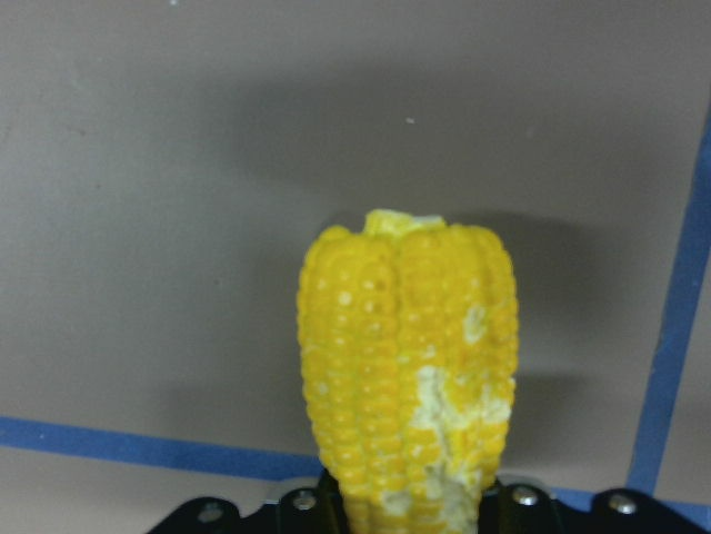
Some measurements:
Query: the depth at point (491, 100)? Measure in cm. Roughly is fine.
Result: approx. 15 centimetres
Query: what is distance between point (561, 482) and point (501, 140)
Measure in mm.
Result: approx. 107 millimetres
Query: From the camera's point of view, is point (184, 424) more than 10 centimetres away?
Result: yes
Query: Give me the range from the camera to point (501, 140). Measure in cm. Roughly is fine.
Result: approx. 15 centimetres
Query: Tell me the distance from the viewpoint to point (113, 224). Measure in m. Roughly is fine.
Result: approx. 0.15 metres
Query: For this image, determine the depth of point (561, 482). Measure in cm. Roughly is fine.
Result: approx. 16 centimetres
